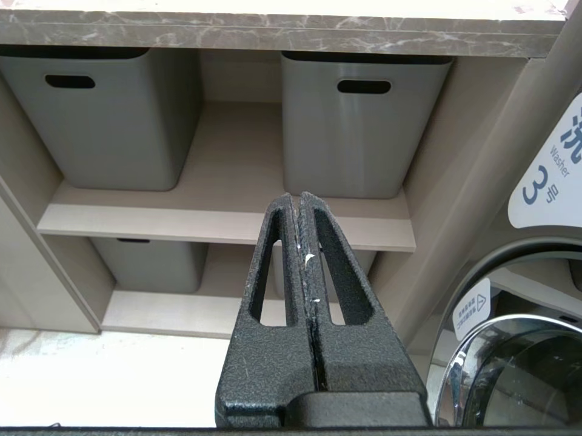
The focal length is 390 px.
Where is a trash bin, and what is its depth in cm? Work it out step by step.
Position in the image: (357, 97)
Edge pixels: (283, 123), (424, 127)
Apparent size = √((424 − 283)² + (127 − 123)²) = 141 px
True size ≈ 22.9 cm
Distance from the camera = focal length × true size / apparent size = 390 × 22.9 / 141 = 63.3 cm
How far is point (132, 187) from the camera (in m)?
0.786
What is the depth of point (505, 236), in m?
0.423
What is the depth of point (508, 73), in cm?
42.3
